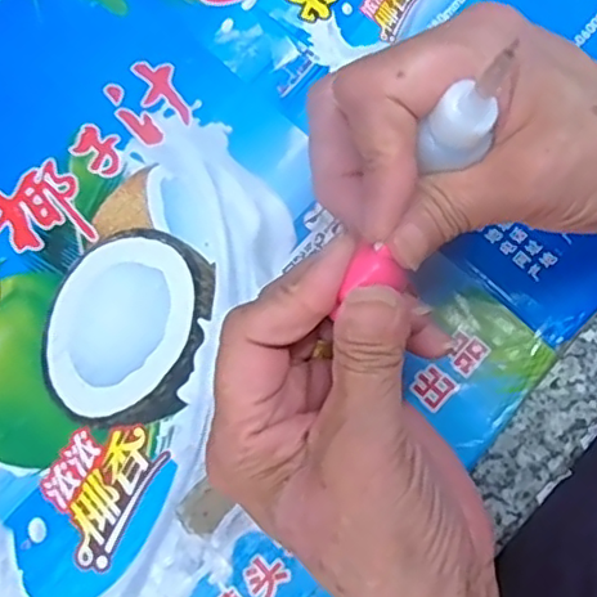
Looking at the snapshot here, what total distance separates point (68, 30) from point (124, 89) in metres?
0.039

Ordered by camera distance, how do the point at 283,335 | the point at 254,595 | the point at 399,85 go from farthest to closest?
the point at 254,595 → the point at 283,335 → the point at 399,85

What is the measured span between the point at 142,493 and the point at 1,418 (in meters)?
0.065

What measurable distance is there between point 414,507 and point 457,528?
2.1 cm

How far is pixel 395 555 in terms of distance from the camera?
202 millimetres

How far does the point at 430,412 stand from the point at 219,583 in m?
0.102

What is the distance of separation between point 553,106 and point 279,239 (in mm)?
141

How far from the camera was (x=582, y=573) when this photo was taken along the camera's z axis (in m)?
0.294

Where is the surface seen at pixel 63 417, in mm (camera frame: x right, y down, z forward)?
(-92, 47, 301)

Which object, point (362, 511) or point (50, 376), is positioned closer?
point (362, 511)

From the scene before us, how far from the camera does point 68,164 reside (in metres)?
0.320

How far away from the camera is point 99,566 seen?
288 mm

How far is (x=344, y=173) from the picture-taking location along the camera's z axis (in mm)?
218

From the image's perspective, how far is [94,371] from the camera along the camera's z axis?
0.303 meters

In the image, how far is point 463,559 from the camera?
21.6cm

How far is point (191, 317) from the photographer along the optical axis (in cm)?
30.2

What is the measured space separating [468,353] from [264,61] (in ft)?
0.511

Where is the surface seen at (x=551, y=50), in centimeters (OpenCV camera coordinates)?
(7.2, -7.1, 19.4)

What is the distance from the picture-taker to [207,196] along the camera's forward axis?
310 millimetres

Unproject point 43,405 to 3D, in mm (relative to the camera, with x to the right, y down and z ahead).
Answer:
(-101, 42, 302)

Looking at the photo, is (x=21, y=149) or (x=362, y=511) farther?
(x=21, y=149)

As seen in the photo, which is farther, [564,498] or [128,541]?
[564,498]

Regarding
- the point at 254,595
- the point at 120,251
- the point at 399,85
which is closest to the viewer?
the point at 399,85
